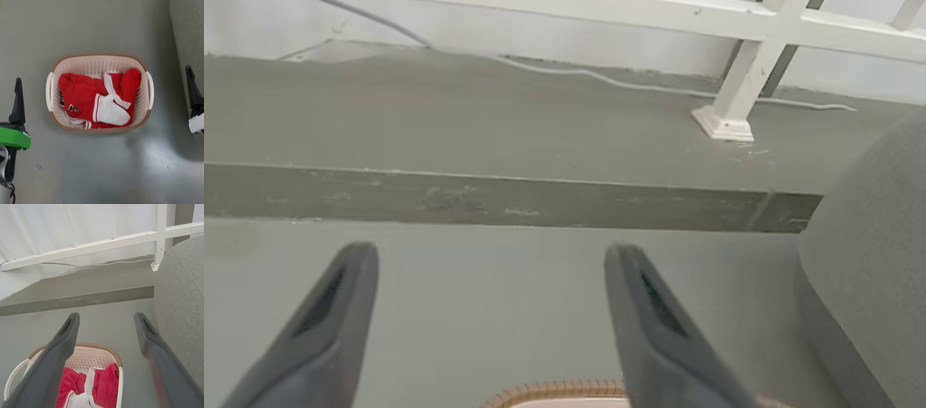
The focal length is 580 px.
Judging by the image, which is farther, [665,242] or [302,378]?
[665,242]

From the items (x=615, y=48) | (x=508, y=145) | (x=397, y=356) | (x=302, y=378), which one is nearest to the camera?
(x=302, y=378)

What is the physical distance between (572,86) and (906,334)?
1.814ft

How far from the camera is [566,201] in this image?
722 millimetres

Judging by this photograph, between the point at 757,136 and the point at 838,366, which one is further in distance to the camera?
the point at 757,136

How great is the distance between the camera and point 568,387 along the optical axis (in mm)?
402

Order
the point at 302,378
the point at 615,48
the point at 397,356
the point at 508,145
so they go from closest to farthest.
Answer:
the point at 302,378 < the point at 397,356 < the point at 508,145 < the point at 615,48

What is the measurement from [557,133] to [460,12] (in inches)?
10.56

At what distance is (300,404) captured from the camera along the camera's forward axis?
70 millimetres

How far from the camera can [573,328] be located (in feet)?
2.05

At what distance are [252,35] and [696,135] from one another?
0.65 meters

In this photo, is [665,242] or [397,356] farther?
[665,242]

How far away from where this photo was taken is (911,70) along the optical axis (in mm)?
1166

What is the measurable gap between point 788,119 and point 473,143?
1.817 feet

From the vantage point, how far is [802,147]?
93.9 cm

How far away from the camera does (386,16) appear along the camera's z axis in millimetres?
857

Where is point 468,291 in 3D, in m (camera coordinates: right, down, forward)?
(-0.106, 0.096, 0.623)

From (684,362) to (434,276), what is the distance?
57.0 centimetres

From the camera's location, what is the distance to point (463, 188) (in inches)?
26.33

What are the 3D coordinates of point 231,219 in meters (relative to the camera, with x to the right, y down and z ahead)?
(-0.375, 0.017, 0.601)

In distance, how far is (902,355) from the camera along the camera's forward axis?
1.710 feet

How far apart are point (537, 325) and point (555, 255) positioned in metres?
0.12

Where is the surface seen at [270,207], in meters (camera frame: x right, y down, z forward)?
(-0.332, 0.004, 0.610)
